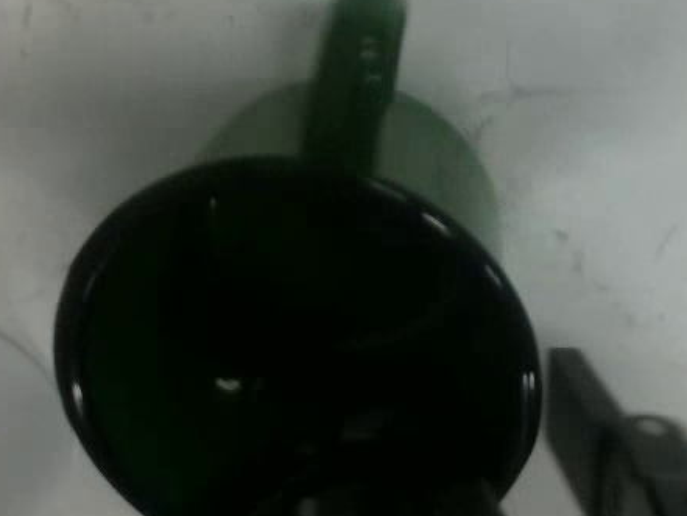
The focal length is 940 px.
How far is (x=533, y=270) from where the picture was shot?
258 mm

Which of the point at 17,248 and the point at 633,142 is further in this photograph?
the point at 17,248

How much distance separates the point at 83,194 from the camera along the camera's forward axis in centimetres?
26.5

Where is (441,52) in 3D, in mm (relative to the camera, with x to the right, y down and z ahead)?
(25, -52, 235)

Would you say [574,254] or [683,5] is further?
[574,254]

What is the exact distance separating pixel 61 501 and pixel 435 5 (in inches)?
7.96

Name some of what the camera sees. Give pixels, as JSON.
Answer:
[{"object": "dark green mug", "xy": [302, 323]}]

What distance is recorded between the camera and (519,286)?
26.1 cm

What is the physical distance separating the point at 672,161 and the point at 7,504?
0.658ft

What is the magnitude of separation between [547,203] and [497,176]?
15mm

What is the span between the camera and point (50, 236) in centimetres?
27.3

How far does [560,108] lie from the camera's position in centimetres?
23.7

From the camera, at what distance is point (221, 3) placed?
0.776ft

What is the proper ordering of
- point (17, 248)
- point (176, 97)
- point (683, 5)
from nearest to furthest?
point (683, 5) < point (176, 97) < point (17, 248)

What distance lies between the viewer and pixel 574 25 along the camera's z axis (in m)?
0.23

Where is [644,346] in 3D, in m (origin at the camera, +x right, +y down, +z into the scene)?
(0.083, 0.024, 0.264)

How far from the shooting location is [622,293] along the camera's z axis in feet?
0.84

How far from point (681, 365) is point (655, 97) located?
78 millimetres
